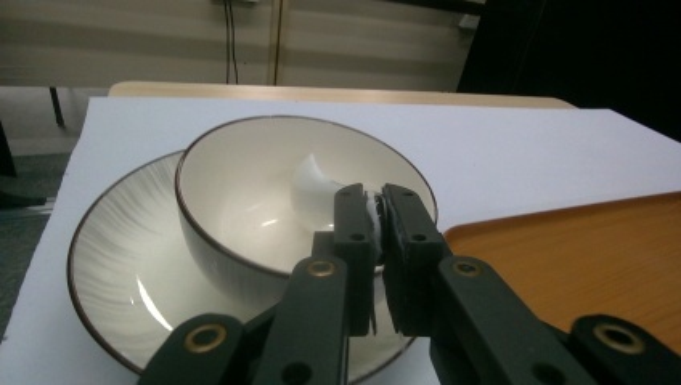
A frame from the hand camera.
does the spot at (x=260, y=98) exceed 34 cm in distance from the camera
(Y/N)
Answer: Y
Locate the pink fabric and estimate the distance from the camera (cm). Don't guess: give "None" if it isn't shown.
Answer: None
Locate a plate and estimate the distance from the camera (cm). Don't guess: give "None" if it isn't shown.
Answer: (x=121, y=241), 17.3 cm
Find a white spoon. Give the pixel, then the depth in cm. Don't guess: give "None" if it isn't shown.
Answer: (x=310, y=188), 18.8 cm
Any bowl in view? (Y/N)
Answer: Y
